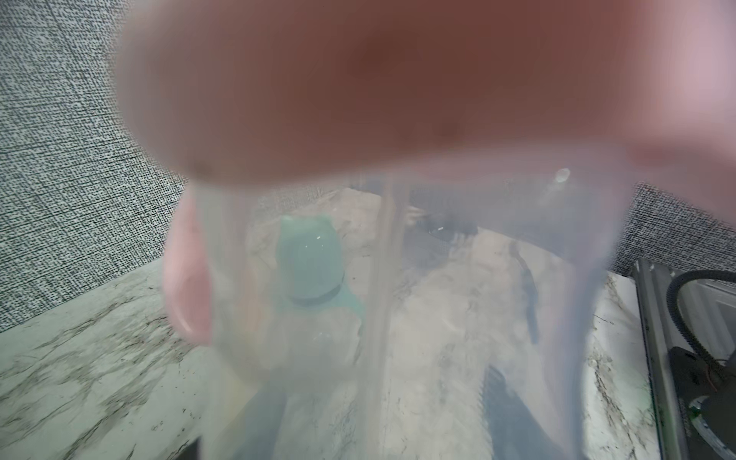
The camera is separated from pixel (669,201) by 42.0 cm.
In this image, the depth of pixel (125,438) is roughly 24.6 cm.
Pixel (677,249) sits 44.1 cm from the camera.
